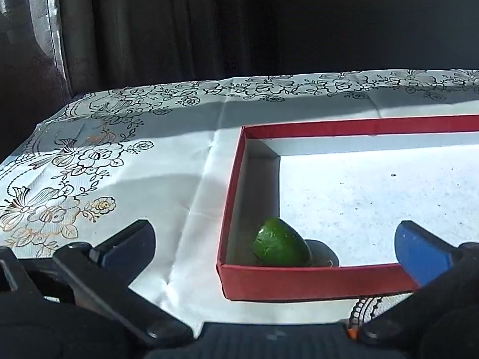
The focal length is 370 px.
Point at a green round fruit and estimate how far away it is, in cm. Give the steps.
Location: (278, 245)
Edge pixels: (254, 242), (305, 242)
Span in pixels = 305 − 254 = 51 px
Real span ≈ 3.3 cm
Distance from the camera = focal length × real span / span in pixels = 370 × 3.3 / 51 = 23.9 cm
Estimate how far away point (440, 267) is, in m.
0.10
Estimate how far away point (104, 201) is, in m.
0.31
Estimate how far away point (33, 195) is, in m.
0.32
